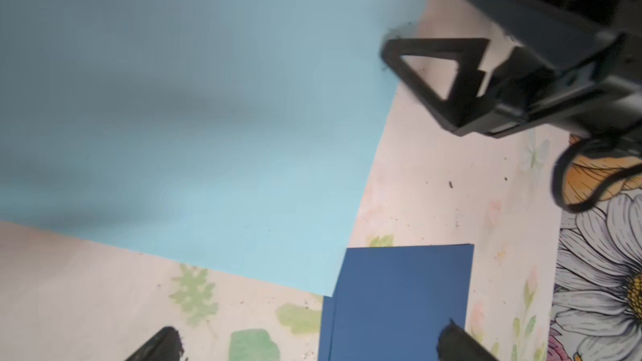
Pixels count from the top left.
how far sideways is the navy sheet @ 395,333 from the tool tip 7.5 cm to the right
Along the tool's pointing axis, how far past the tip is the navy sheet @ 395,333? about 10.4 cm
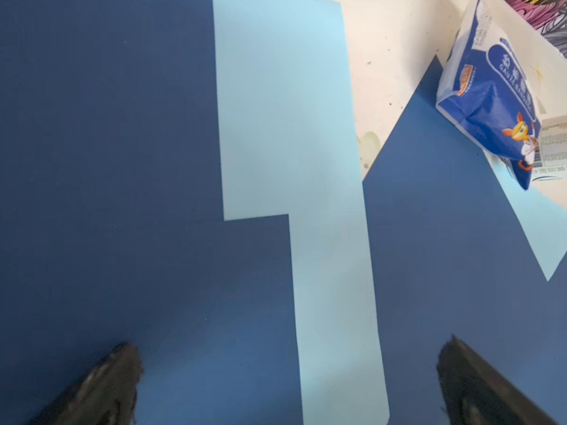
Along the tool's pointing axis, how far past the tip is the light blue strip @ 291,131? about 7.4 cm
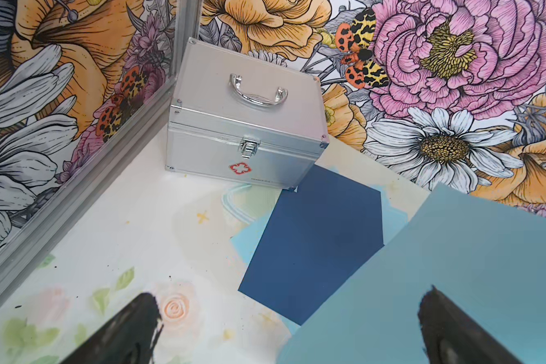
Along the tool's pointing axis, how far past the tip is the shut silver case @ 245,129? about 32.7 cm
